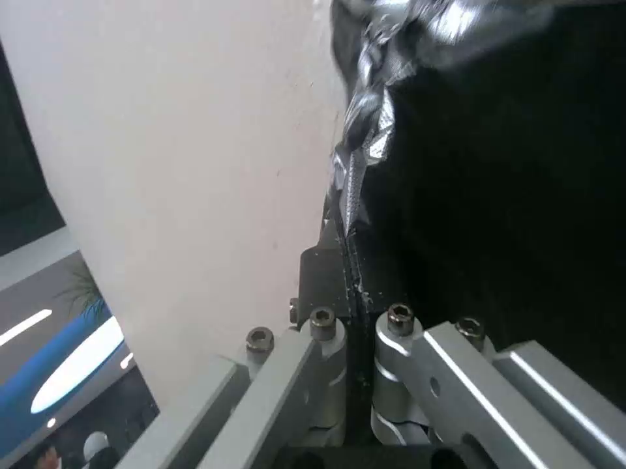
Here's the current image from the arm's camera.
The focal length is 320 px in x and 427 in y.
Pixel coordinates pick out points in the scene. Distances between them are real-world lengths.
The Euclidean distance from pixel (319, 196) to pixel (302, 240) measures 2 inches.
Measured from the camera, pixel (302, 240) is 12 inches away.
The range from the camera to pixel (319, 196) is 11 inches.
